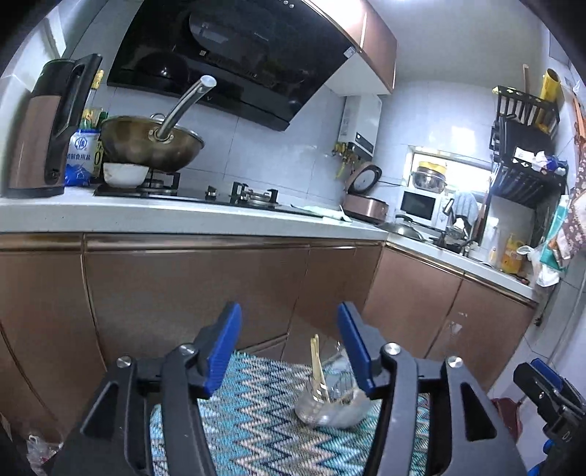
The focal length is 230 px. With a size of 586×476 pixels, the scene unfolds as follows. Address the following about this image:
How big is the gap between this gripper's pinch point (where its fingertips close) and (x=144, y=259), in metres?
0.328

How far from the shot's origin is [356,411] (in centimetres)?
31.5

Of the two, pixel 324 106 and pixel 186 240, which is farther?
pixel 324 106

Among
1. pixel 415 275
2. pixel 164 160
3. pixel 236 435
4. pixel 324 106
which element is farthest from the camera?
pixel 324 106

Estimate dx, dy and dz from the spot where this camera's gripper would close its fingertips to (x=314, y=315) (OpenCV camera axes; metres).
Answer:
(0.089, 0.222, 0.675)

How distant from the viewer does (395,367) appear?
0.231 feet

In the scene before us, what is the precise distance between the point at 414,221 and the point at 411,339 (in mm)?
833

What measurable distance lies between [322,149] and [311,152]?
102 millimetres

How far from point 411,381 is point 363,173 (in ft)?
5.275

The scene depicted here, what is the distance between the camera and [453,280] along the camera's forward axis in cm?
82.3

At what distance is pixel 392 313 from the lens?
1.037 meters

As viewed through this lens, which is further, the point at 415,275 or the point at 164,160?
the point at 415,275

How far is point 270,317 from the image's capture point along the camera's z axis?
631 mm

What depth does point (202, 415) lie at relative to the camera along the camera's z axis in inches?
11.99

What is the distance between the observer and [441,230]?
49.41 inches

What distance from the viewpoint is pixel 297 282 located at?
2.181ft

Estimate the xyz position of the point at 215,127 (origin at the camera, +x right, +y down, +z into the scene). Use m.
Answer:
(-0.333, -0.527, 0.861)

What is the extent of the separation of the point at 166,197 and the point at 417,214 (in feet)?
4.977

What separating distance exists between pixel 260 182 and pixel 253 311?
2.454 ft

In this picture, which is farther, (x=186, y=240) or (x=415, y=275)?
(x=415, y=275)

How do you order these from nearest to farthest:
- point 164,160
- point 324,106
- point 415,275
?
point 164,160
point 415,275
point 324,106

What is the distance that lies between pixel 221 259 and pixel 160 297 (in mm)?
152

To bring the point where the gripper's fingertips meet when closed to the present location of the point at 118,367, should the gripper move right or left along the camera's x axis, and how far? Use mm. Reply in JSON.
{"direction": "left", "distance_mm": 67}

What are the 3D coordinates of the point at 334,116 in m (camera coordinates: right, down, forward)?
(0.306, -0.889, 1.335)

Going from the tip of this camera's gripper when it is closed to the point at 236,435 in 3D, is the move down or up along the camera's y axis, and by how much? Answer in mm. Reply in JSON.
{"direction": "down", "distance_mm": 298}

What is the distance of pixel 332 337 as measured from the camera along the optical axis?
100.9 centimetres

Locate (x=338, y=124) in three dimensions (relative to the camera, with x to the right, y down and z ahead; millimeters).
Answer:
(335, -853, 1380)
